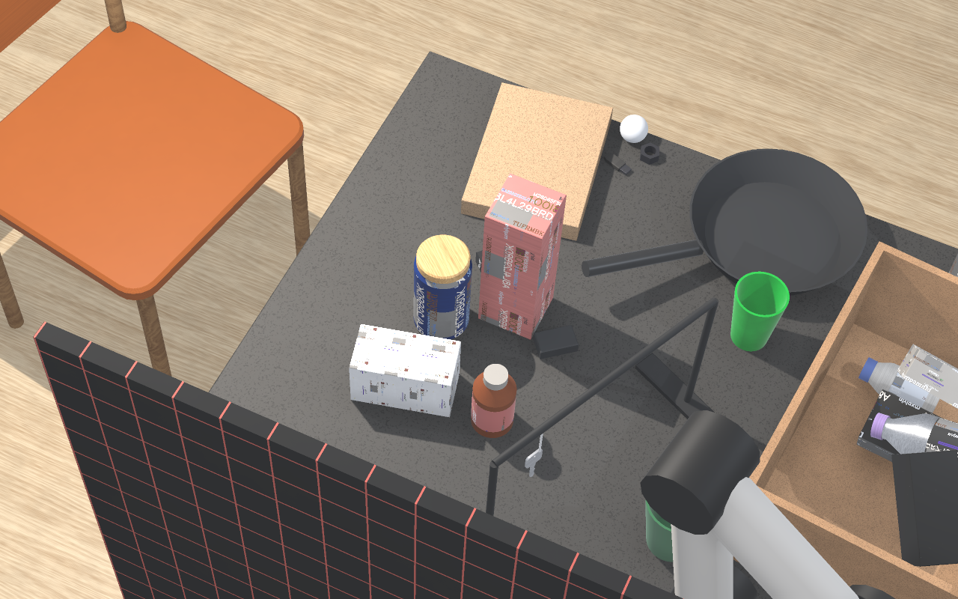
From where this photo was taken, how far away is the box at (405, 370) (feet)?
7

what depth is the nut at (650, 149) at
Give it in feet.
8

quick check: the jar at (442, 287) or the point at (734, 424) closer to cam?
point at (734, 424)

